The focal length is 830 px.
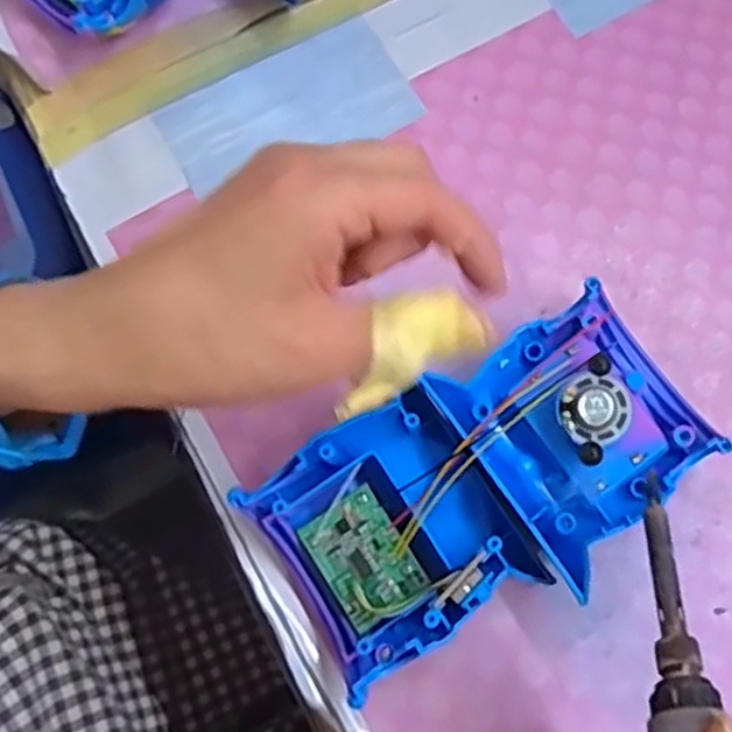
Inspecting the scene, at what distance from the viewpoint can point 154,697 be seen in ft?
1.568

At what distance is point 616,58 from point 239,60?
177 mm

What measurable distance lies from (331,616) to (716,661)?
0.470ft

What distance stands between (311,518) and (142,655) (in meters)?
0.220

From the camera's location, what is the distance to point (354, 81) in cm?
37.9

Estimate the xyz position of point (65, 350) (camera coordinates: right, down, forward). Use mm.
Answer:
(-80, -6, 241)

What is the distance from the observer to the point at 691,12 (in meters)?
0.374

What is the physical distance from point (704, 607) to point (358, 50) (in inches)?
11.17

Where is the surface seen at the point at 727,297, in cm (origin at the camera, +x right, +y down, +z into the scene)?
(15.9, -3.0, 34.4)

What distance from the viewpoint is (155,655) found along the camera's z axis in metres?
0.493

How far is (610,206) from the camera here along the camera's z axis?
35.8 cm

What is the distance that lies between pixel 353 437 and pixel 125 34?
0.726 feet

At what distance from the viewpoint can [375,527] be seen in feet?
1.030

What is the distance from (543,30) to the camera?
1.245 ft

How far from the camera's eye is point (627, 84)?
1.207ft

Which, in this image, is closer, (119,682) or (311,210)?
(311,210)

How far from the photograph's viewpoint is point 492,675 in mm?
315

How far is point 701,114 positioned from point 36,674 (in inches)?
15.53

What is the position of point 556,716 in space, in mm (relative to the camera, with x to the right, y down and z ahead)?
(71, 126, 309)
